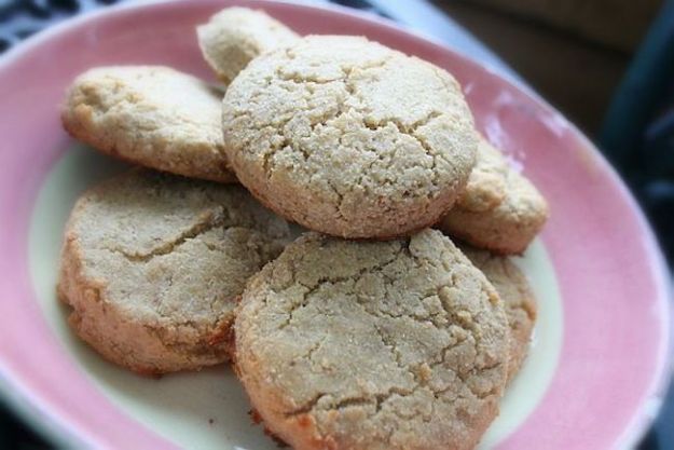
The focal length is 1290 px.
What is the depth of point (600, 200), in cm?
40.2
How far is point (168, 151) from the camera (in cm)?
32.8
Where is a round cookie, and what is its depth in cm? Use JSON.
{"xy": [348, 137], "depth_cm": 31.3}
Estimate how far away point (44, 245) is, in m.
0.339
